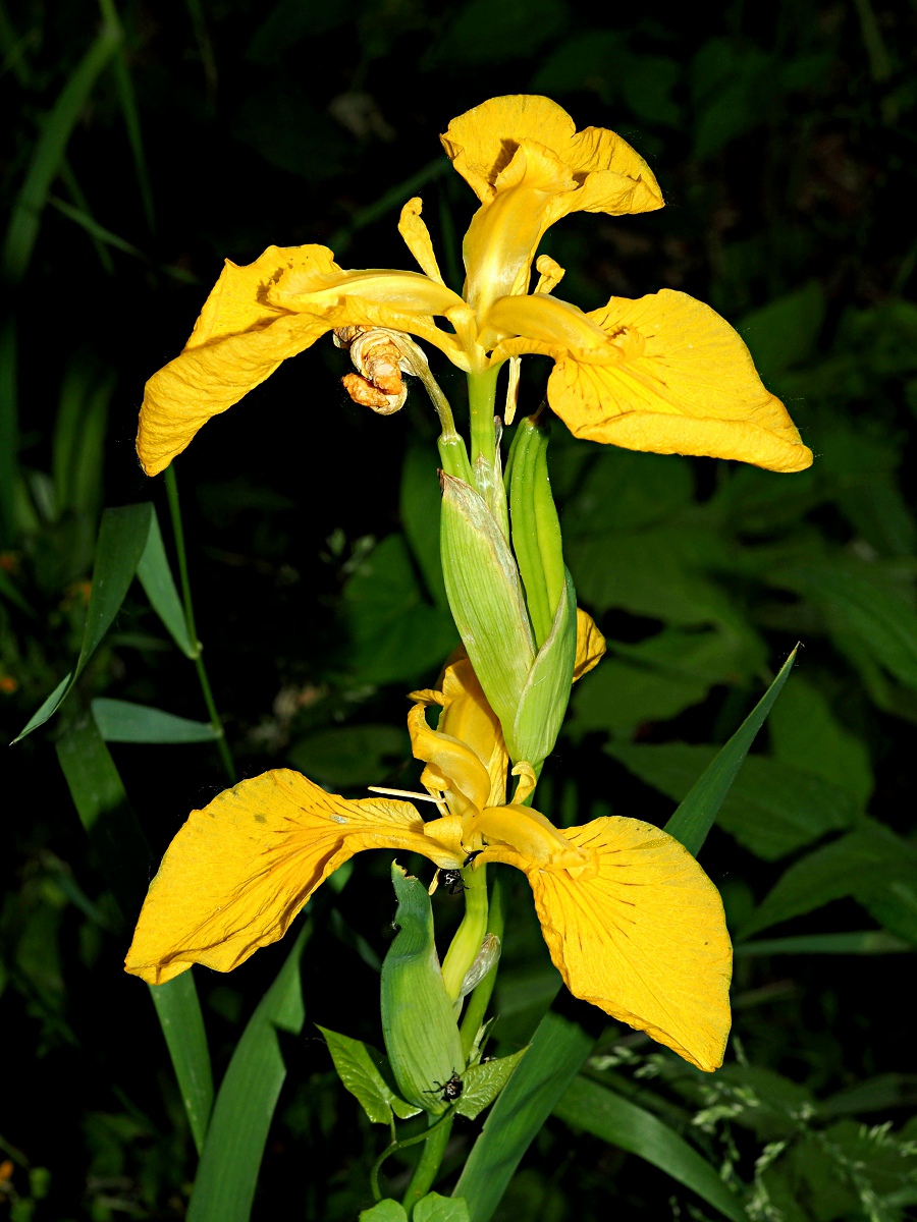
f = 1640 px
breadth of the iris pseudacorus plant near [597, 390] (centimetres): 10.2
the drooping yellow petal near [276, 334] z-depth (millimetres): 237
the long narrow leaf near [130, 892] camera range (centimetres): 29.0
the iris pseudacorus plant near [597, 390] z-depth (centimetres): 24.1
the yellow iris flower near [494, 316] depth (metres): 0.255
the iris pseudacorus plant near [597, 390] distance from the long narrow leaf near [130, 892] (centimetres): 12.3
